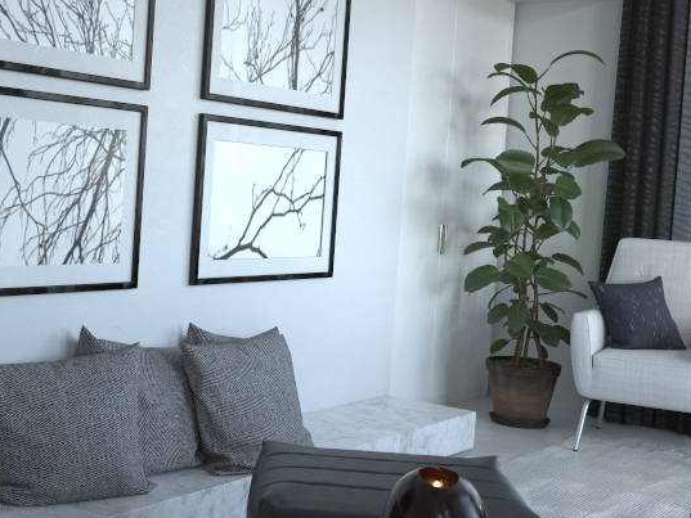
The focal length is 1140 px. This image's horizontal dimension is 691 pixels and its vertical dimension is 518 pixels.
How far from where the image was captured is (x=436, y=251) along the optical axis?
5050 millimetres

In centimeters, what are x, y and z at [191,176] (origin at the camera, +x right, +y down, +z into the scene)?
(-47, -25, 341)

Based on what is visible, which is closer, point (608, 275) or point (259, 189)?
point (259, 189)

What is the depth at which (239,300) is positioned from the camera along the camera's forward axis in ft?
12.1

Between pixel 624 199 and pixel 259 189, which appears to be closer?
pixel 259 189

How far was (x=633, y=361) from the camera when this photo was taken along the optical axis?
14.6 feet

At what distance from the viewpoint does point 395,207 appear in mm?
4491

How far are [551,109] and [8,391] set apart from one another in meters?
2.88

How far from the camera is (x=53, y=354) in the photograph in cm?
299

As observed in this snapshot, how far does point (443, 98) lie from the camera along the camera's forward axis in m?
4.97

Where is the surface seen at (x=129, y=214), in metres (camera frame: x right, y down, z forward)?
(-0.61, -0.13, 3.17)

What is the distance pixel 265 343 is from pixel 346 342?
0.87 metres

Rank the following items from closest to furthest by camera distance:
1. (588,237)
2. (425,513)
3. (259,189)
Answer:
1. (425,513)
2. (259,189)
3. (588,237)

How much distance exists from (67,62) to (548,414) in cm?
311

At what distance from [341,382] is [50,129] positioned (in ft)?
5.78

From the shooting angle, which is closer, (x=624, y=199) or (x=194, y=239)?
(x=194, y=239)

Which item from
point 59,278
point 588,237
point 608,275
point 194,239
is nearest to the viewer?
point 59,278

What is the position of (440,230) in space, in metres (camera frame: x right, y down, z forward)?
(0.41, -0.13, 5.04)

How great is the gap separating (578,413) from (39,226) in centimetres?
318

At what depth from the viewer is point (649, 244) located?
491 cm

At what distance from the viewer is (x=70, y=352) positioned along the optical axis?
3.04 meters

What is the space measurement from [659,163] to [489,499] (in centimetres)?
312

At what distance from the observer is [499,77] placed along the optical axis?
17.9 feet
